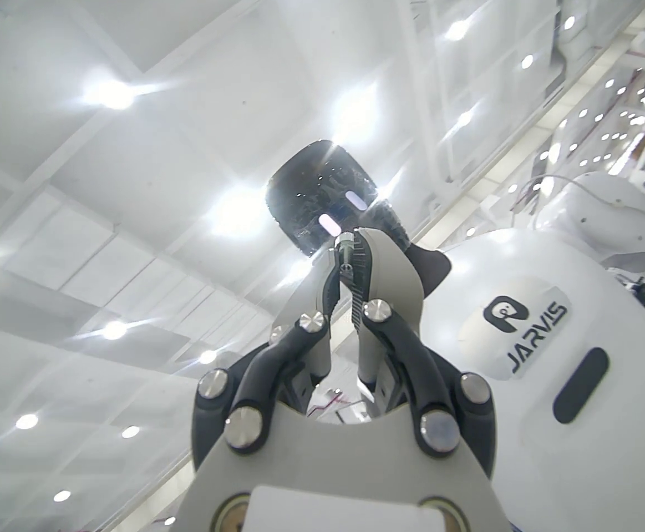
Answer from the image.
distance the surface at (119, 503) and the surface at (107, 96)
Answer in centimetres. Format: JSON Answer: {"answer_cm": 693.7}
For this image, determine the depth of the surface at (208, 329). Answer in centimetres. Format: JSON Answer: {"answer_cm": 425.5}
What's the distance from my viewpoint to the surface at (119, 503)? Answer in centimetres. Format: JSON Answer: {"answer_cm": 502.9}
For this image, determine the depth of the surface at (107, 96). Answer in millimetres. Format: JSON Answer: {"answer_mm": 2421}
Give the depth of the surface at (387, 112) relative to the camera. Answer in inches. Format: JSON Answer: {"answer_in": 123.3}
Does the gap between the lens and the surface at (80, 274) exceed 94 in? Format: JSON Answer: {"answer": true}
